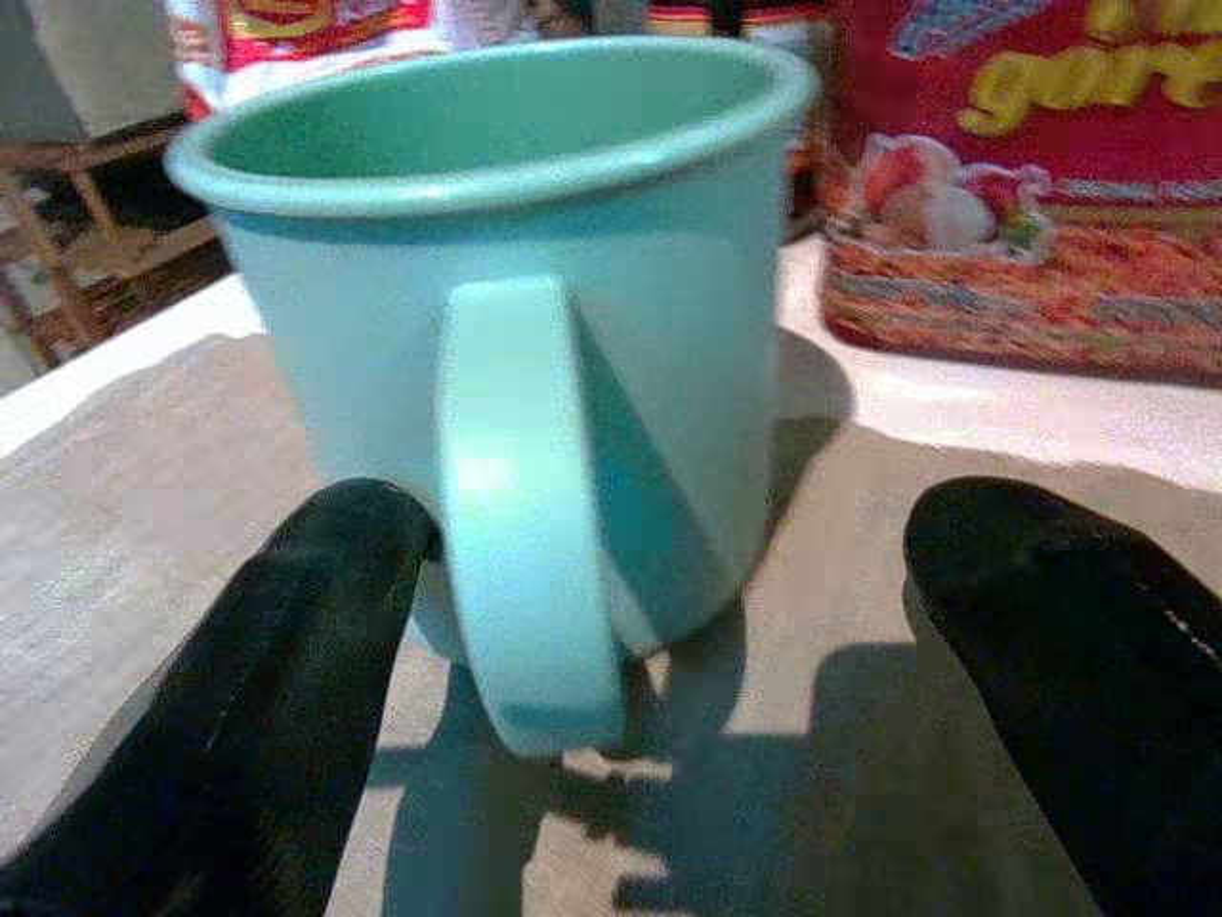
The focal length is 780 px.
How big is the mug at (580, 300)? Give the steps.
True size ≈ 10.4 cm
Edge pixels: (455, 53), (732, 601)
Size in pixels = √((732 − 455)² + (601 − 53)²) = 614 px
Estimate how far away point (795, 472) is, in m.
0.152
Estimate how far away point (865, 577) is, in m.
0.126
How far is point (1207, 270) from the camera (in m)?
0.144
